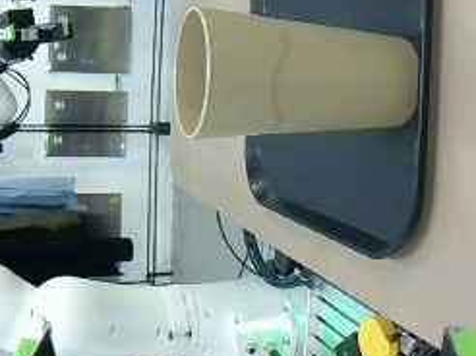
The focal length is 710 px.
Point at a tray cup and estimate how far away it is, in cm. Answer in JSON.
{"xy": [291, 78], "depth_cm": 43.9}
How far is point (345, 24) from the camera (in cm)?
58.0
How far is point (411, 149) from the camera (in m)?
0.488
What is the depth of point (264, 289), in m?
1.025
